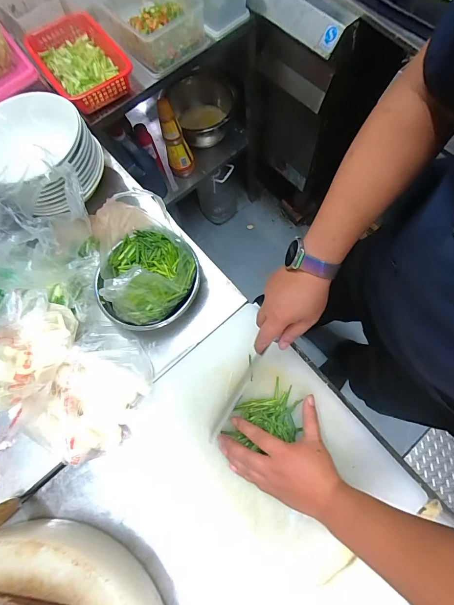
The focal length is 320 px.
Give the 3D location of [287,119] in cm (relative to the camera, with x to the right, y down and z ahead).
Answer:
(18.9, -56.9, 96.7)

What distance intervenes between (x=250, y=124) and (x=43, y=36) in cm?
63.4

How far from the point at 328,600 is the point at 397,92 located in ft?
2.113

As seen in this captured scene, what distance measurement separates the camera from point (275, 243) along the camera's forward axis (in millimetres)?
1435

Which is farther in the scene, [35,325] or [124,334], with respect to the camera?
[124,334]

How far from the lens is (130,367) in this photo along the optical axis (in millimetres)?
543

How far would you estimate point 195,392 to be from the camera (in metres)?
0.544

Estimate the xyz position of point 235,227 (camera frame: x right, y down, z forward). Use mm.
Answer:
(39, -354, 1482)

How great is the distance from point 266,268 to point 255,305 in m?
0.836

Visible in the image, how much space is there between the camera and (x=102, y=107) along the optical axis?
68.2 cm

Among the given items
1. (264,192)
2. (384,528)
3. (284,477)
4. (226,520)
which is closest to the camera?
(384,528)

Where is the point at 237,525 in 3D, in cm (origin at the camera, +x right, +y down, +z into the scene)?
(1.6, 32.6, 49.8)

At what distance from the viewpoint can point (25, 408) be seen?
1.605 feet

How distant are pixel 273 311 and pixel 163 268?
0.656 feet

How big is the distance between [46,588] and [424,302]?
55.9 centimetres

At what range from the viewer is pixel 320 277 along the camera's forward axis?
16.49 inches

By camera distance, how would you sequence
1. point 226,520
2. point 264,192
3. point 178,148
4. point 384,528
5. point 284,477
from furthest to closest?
1. point 264,192
2. point 178,148
3. point 226,520
4. point 284,477
5. point 384,528

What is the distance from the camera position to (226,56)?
38.80 inches

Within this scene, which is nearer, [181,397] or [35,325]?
[35,325]

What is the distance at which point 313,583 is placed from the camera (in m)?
0.471

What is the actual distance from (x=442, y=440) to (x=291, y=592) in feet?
1.063

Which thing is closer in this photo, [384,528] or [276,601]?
[384,528]

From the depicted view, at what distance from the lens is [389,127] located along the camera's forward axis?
1.079 ft
